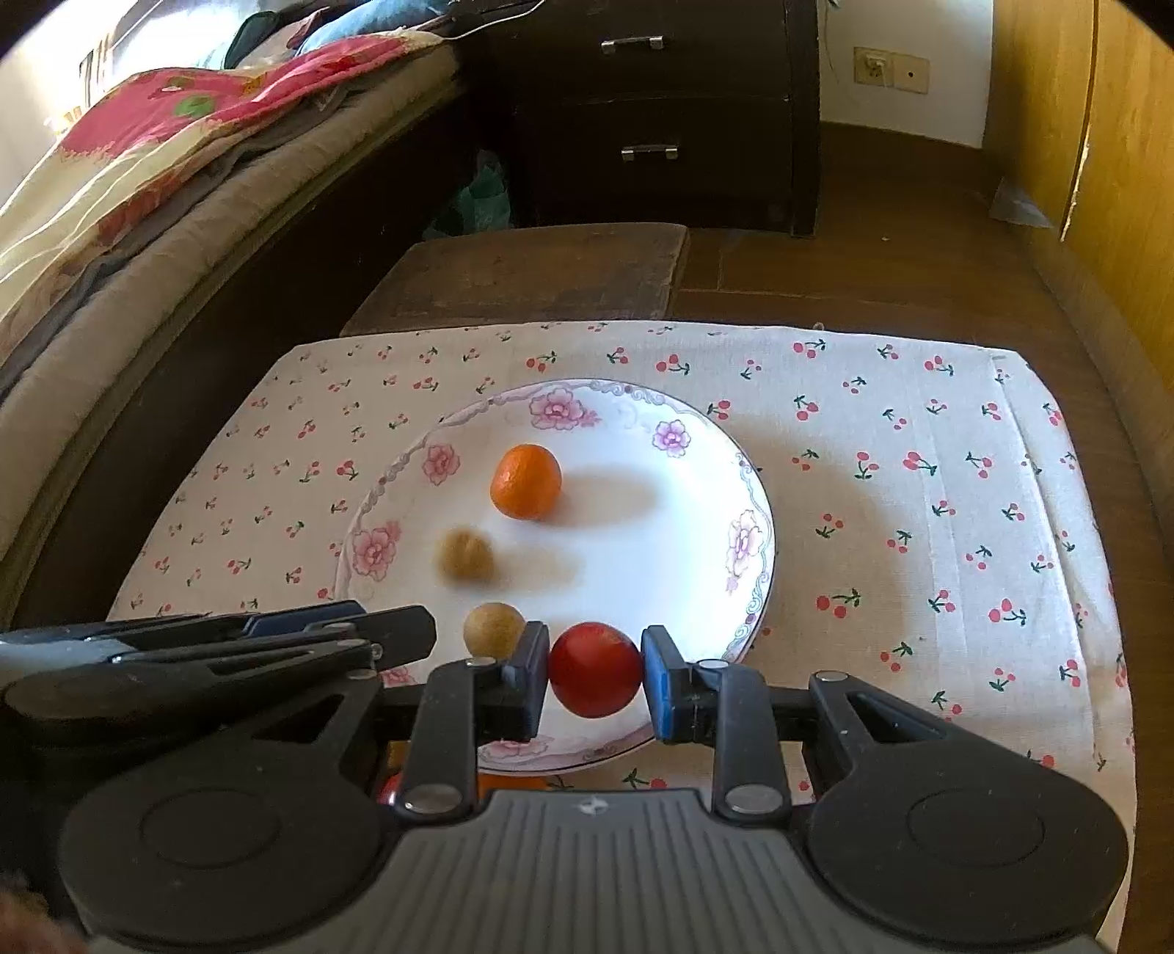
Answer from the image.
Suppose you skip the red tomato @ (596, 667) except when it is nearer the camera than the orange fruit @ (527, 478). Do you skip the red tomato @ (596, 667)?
No
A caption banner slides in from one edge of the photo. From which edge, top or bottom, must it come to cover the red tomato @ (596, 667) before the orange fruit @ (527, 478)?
Bottom
